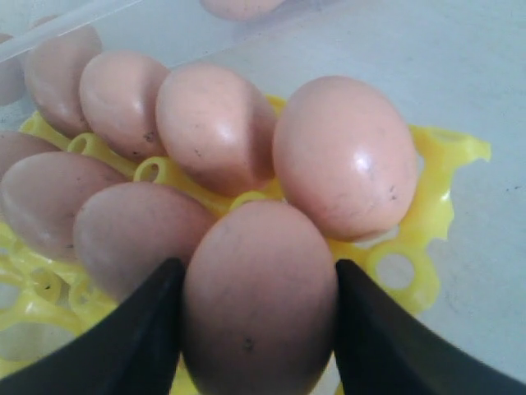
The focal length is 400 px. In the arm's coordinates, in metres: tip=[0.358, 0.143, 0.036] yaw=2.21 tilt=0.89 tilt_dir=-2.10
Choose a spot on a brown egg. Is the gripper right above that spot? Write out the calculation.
Brown egg: pixel (260, 292)
Where the gripper would land: (260, 289)
Offset right in the image ≈ 0.013 m
Offset up in the image ≈ -0.006 m
Image right, in the arm's axes = (cos(yaw), sin(yaw)) = (cos(2.21), sin(2.21)) = (-0.597, 0.803)
Image up, in the arm's axes = (-sin(yaw), cos(yaw)) = (-0.803, -0.597)
Move = offset right * image right + offset up * image up = 0.013 * (-0.597, 0.803) + (-0.006) * (-0.803, -0.597) = (-0.003, 0.014) m
New position = tip + move = (0.358, 0.143) + (-0.003, 0.014) = (0.355, 0.157) m
Length of the move = sqrt((-0.003)^2 + 0.014^2) = 0.014 m
Lined up (within 0.02 m)? 0.014 < 0.02, so yes
